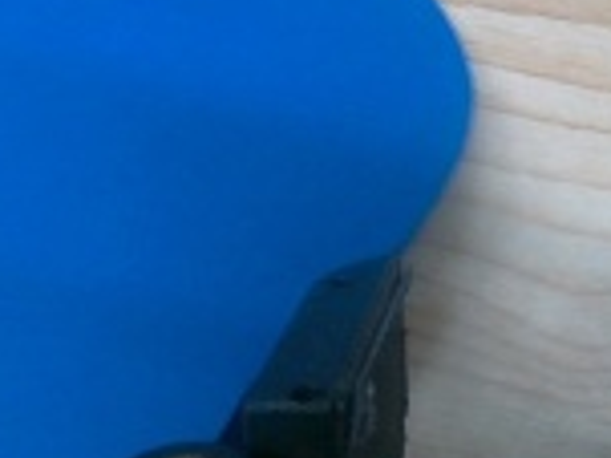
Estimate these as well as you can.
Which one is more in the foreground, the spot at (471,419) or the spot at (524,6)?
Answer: spot at (471,419)
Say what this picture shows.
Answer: A smooth blue object with a rounded edge lies over a pale wood-grain surface, with a black gripper part in front of it at the bottom.
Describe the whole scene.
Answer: A plain, bright blue object with a curved edge fills most of the left side of the view. Light wood-grain surface shows on the right, with a soft shadow beside the blue edge. A black, angular part, likely a gripper finger, reaches up from the bottom and overlaps the blue object.
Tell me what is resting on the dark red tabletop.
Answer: The surface is pale wood-grain, not dark red; a blue object is on it.
